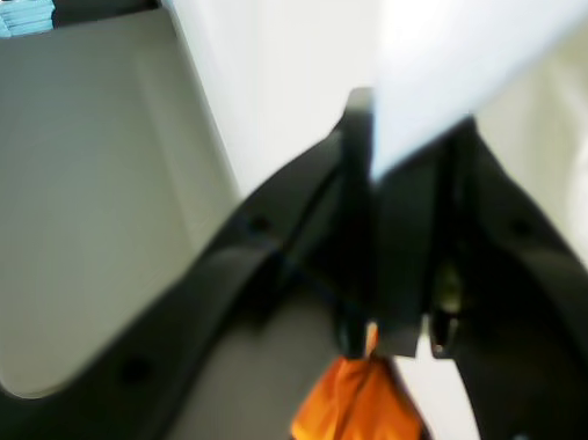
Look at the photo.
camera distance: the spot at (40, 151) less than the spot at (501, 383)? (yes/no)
no
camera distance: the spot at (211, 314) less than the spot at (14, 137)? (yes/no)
yes
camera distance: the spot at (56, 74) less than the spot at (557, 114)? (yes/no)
no
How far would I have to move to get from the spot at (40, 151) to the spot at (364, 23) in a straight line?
Somewhere around 0.855 meters.
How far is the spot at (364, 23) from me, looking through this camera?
Looks like 0.291 meters.
